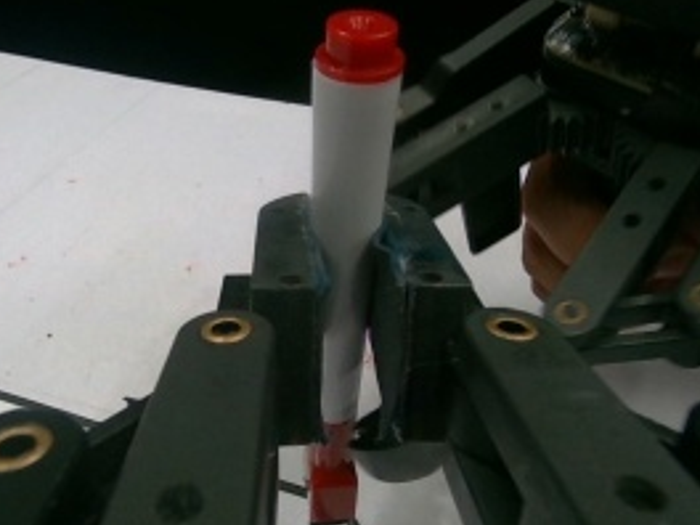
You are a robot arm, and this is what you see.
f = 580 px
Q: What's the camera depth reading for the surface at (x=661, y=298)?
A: 115 mm
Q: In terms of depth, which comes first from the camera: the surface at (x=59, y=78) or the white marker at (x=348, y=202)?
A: the white marker at (x=348, y=202)
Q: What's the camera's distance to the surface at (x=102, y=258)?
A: 270 mm
